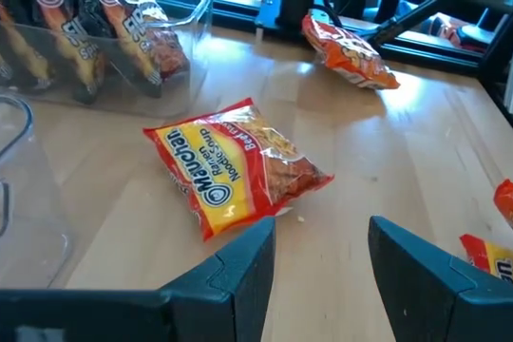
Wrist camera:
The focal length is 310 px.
[request] you need to point at the black Fire Noodle packet seen at (113, 20) - up or down in your camera picture? Reply in plain English.
[reply] To be aimed dead at the black Fire Noodle packet seen at (113, 20), I should move in my camera view up.
[request] The black Fire Noodle packet seen at (113, 20): still ahead of the fingertips after they advance 50 centimetres in the direction they face? (yes/no)
[reply] No
[request] From the wrist camera, does the dark packet seen at (68, 48) show up left or right of the gripper? Reply in plain English.
[reply] To reach the dark packet seen at (68, 48), the hand has to go left.
[request] What's the left-right separation from the fingertips to the red-and-yellow packet seen at (351, 58)? Reply in plain English.
[reply] The horizontal offset in the image from the tool tip to the red-and-yellow packet seen at (351, 58) is 6.7 centimetres to the right.
[request] In the wrist-mounted camera's picture, how far above or below the tool's aim does the red-and-yellow packet seen at (351, 58) appear? Reply in plain English.
[reply] Seen from the wrist camera, the red-and-yellow packet seen at (351, 58) sits off the gripper axis vertically, at 6.1 centimetres up.
[request] Side of the black Fire Noodle packet seen at (113, 20) with respect to the end effector: left or right? Reply in plain English.
[reply] The lateral correction needed for the black Fire Noodle packet seen at (113, 20) is to the left.
[request] Give the along-axis distance from the fingertip plane to the red-and-yellow packet seen at (351, 58). Reply in plain English.
[reply] The along-axis distance from the fingertips to the red-and-yellow packet seen at (351, 58) works out to 33.8 centimetres.
[request] Tell me the distance from the camera to the dark packet seen at (68, 48). Reply in plain English.
[reply] In camera coordinates, the dark packet seen at (68, 48) has a depth of 29.2 centimetres.
